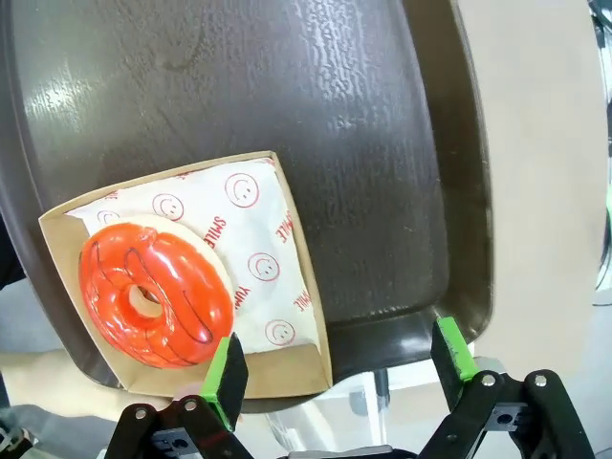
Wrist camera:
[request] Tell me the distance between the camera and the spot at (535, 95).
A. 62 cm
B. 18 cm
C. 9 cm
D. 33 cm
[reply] D. 33 cm
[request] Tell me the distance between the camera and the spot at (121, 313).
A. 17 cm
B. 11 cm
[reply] A. 17 cm
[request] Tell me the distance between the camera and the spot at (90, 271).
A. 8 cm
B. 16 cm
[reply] B. 16 cm
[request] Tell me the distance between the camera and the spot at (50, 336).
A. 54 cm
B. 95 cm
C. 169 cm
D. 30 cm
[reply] C. 169 cm
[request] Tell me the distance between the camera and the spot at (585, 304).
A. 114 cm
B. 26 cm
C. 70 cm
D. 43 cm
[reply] D. 43 cm
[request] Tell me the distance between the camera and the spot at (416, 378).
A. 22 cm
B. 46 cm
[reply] B. 46 cm
